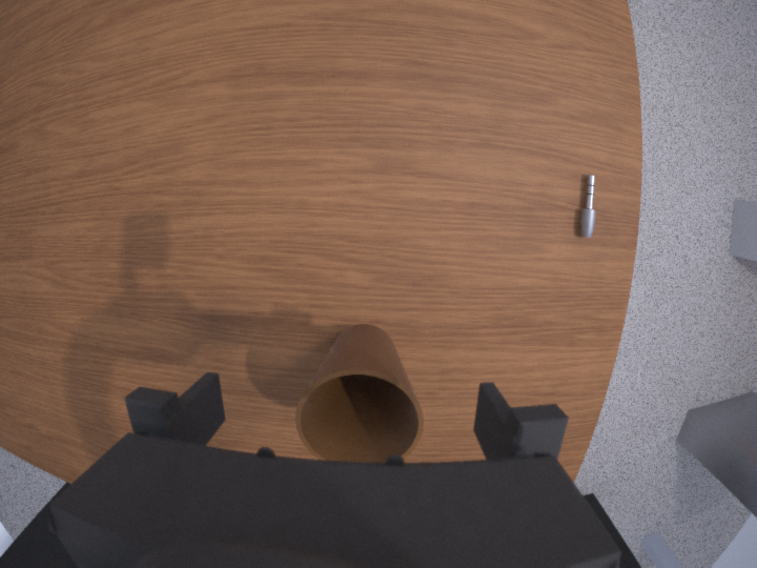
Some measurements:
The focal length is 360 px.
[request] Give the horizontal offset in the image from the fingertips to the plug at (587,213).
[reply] I'd say 18.3 centimeters right.
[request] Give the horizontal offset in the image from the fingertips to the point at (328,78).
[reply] I'd say 2.7 centimeters left.
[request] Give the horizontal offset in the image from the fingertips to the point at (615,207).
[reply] I'd say 22.3 centimeters right.
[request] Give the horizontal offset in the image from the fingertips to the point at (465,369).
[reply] I'd say 8.6 centimeters right.
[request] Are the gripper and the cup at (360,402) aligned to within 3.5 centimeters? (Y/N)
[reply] N
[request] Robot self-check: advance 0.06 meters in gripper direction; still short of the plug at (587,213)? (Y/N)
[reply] Y
